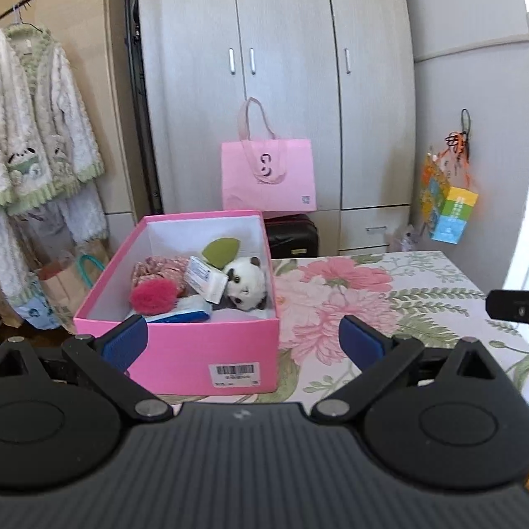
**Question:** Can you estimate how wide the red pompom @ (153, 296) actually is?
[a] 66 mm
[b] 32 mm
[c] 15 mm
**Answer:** [a]

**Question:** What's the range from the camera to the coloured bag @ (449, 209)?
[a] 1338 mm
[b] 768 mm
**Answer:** [b]

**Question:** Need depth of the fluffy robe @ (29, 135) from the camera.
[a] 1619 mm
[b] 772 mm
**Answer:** [b]

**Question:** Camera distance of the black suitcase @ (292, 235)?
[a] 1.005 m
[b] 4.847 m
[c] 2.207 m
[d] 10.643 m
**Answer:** [a]

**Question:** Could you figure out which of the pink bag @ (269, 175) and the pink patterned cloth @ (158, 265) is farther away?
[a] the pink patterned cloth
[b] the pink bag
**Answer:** [b]

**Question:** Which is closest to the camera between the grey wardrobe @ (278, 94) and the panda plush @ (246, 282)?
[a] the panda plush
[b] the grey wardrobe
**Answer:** [a]

